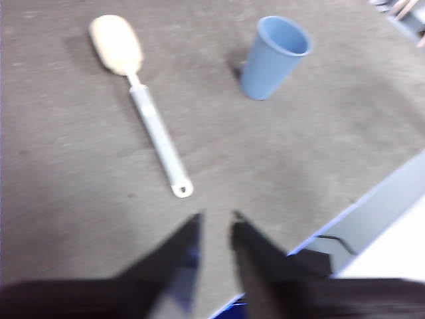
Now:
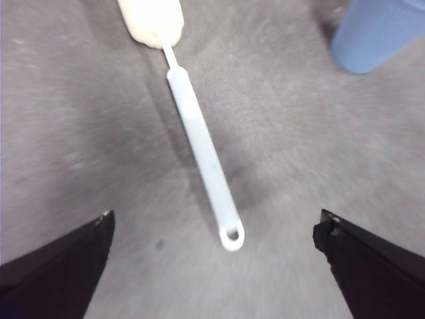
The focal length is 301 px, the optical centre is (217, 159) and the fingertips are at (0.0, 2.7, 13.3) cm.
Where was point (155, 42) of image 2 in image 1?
[120, 70]
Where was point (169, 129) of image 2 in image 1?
[132, 125]
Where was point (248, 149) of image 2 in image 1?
[189, 140]
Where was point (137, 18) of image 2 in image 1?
[109, 53]
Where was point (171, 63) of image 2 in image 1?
[134, 82]
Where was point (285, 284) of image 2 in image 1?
[219, 219]
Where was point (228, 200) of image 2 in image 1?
[179, 166]
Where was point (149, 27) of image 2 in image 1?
[116, 59]
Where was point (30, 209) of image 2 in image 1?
[32, 171]
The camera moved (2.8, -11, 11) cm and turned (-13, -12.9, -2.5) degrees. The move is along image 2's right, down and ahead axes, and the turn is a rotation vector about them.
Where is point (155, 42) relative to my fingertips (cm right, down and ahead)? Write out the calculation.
Same point in image 1: (120, 70)
Lens distortion: small
Without the rotation = (120, 70) rotated by (13, 12.9, 2.5) degrees = (191, -8)
Parallax in y = -8 - 42 = -50 px
Pixels from centre = -8 - 159 = -167 px
Depth = (focal length * move down - pixels from centre * move ahead) / parallax = (301 * (-11) - (-167) * 11) / (-50) = (-3311 - (-1837)) / (-50) = -1474 / (-50) = 29.5 cm
Right of the camera = (x - centre x) * depth / focal length = (155 - 217) * 29.5 / 301 = -6.1 cm
Down from the camera = (y - centre y) * depth / focal length = (42 - 159) * 29.5 / 301 = -11.5 cm
From the fingertips = (right, down, depth) - fingertips = (-6.1, -11.5, 29.5) - (0.0, 2.7, 13.3) = (-6.1, -14.2, 16.2) cm
Would closing now pinch that exact spot? no
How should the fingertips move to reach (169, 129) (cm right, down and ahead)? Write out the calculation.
Same point in image 1: (132, 125)
Lens distortion: small
Without the rotation = (132, 125) rotated by (13, 12.9, 2.5) degrees = (203, 53)
Parallax in y = 53 - 129 = -76 px
Pixels from centre = 53 - 159 = -106 px
Depth = (focal length * move down - pixels from centre * move ahead) / parallax = (301 * (-11) - (-106) * 11) / (-76) = (-3311 - (-1166)) / (-76) = -2145 / (-76) = 28.2 cm
Right of the camera = (x - centre x) * depth / focal length = (169 - 217) * 28.2 / 301 = -4.5 cm
Down from the camera = (y - centre y) * depth / focal length = (129 - 159) * 28.2 / 301 = -2.8 cm
From the fingertips = (right, down, depth) - fingertips = (-4.5, -2.8, 28.2) - (0.0, 2.7, 13.3) = (-4.5, -5.5, 14.9) cm
Would closing now pinch that exact spot? no
